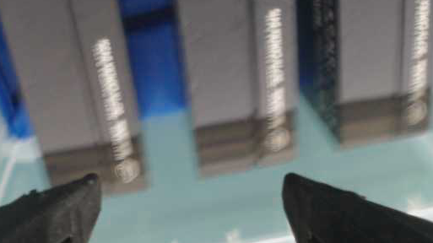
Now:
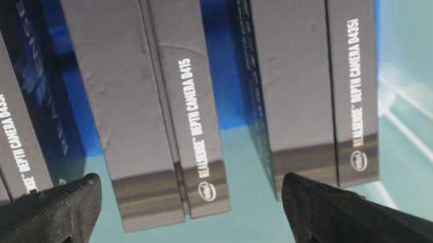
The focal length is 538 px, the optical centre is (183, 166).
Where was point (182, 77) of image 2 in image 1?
[272, 26]
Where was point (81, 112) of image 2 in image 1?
[144, 72]
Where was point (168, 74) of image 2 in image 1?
[258, 23]
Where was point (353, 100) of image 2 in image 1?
[419, 52]
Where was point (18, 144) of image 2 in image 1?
[116, 87]
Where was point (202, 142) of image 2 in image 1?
[282, 88]
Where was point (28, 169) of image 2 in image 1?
[122, 112]
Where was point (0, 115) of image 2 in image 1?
[103, 59]
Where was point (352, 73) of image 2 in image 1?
[421, 27]
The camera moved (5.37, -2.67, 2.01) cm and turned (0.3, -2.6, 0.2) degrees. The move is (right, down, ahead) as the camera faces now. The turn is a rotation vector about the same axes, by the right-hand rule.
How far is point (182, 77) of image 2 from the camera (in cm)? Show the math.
In image 1: (272, 26)
Lens distortion: small
Corrected for the turn = (272, 26) rotated by (-0.3, 2.6, -0.2) degrees = (297, 27)
Disparity in x = 297 - 182 = 115 px
Pixels from centre = 297 - 183 = 114 px
Depth = (focal length * move right - pixels from centre * move ahead) / disparity = (538 * 5.37 - 114 * 2.01) / 115 = (2889.06 - 229.14) / 115 = 2659.92 / 115 = 23.1 cm
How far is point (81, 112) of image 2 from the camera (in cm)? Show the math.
In image 1: (144, 72)
Lens distortion: small
Corrected for the turn = (144, 72) rotated by (-0.3, 2.6, -0.2) degrees = (168, 75)
Disparity in x = 168 - 81 = 87 px
Pixels from centre = 168 - 183 = -15 px
Depth = (focal length * move right - pixels from centre * move ahead) / disparity = (538 * 5.37 - (-15) * 2.01) / 87 = (2889.06 - (-30.15)) / 87 = 2919.21 / 87 = 33.6 cm
